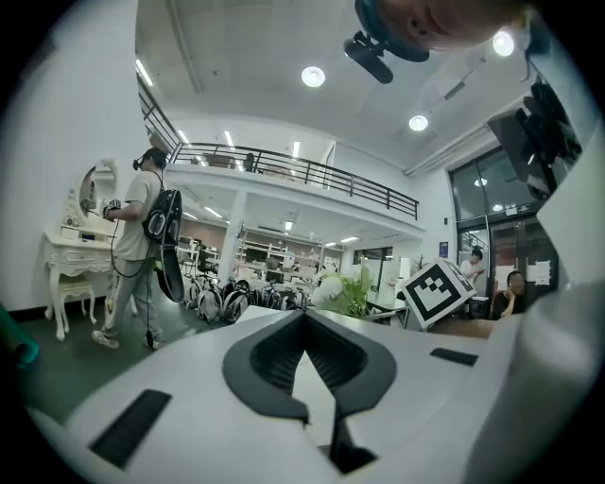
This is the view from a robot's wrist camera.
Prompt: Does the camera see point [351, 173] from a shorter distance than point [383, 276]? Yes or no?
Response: Yes.

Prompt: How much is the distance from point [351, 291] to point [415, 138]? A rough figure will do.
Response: 6.0 m.

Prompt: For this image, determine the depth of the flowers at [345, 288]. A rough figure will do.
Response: 0.3 m.

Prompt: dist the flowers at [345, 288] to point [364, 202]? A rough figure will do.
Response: 3.6 m.

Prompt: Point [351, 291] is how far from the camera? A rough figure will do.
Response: 0.3 m.

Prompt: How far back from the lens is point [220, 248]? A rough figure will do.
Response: 7.2 m.

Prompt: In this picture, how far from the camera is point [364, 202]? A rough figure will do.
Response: 3.4 m.

